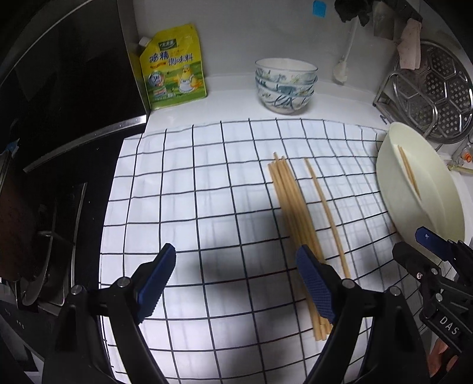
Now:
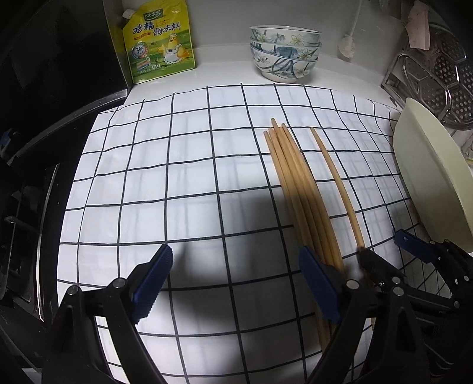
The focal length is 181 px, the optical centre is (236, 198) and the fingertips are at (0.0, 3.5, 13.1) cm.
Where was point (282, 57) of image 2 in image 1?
[283, 94]
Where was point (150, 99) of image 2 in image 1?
[171, 130]
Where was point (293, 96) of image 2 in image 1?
[291, 130]
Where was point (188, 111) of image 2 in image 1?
[207, 144]
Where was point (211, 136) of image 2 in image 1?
[227, 168]
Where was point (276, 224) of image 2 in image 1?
[277, 236]
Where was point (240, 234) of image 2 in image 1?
[252, 243]
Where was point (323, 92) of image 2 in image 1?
[316, 123]
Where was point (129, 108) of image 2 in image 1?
[154, 137]
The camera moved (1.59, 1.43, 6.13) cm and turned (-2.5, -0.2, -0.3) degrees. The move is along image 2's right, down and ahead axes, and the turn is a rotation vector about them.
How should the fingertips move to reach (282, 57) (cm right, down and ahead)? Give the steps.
In image 1: (283, 94)
Lens distortion: too large to triangulate
Estimated depth ≈ 19.5 cm
Right of the camera ≈ 6.6 cm
Down from the camera ≈ -20.1 cm
Offset = (right, down, depth) - fingertips = (6.6, -20.1, 19.5) - (0.0, 3.5, 13.1) = (6.6, -23.6, 6.4) cm
Between the fingers? no
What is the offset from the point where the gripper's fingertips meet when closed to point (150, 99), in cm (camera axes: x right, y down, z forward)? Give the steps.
In image 1: (171, 130)
Lens distortion: too large to triangulate
Estimated depth ≈ 20.7 cm
Right of the camera ≈ -12.1 cm
Down from the camera ≈ -13.9 cm
Offset = (right, down, depth) - fingertips = (-12.1, -13.9, 20.7) - (0.0, 3.5, 13.1) = (-12.1, -17.4, 7.6) cm
Between the fingers? no
